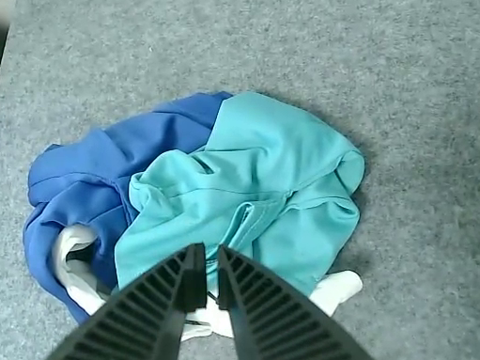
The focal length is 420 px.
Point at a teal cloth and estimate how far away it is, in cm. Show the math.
Position in the image: (272, 180)
Edges: (129, 187), (350, 196)
Size in pixels = sqrt((350 - 129)^2 + (196 - 187)^2) = 221 px
True size ≈ 15.7 cm
Depth = focal length * true size / size in pixels = 420 * 15.7 / 221 = 29.8 cm
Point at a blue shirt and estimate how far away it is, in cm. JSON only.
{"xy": [78, 181], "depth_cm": 30.4}
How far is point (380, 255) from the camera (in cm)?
31.3
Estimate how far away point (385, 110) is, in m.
0.338
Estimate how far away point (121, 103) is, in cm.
42.6
